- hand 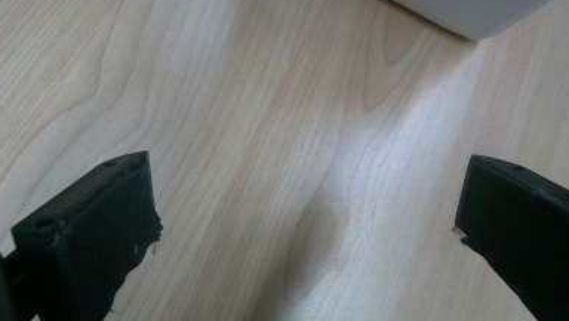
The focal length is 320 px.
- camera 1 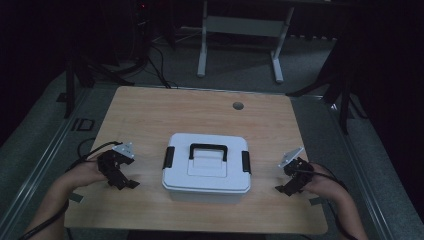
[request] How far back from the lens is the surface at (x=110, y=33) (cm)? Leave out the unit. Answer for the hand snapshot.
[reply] 15
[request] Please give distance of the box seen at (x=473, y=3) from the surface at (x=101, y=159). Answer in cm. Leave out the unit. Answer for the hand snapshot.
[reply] 18
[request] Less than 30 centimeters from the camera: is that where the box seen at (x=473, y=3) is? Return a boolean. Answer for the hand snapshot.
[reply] true
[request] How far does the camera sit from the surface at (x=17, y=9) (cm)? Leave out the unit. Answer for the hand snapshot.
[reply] 14
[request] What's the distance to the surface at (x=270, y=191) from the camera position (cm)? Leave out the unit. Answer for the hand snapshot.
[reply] 14
